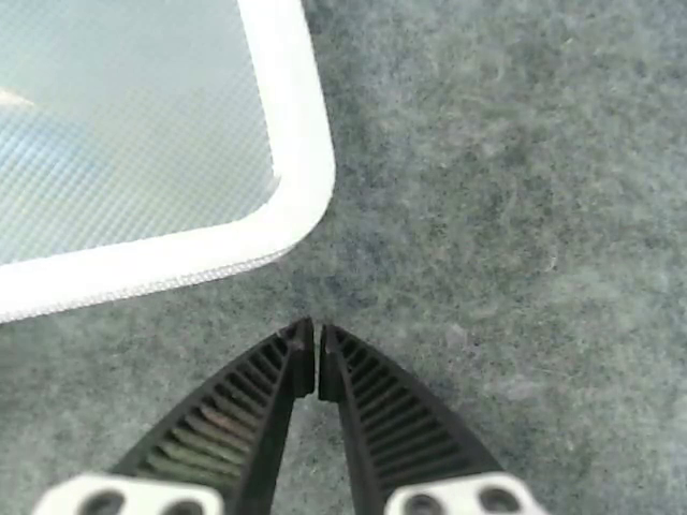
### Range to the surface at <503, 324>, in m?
That's 0.142 meters.

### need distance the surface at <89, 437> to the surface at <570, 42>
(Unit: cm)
It comes to 18.4 centimeters.

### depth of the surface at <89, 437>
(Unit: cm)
Somewhere near 13.3 centimeters.

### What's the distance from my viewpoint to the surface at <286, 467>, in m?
I'd estimate 0.135 meters.

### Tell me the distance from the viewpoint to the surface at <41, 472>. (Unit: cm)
Looks like 13.1 centimeters.

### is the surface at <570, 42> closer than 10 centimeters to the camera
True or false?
false

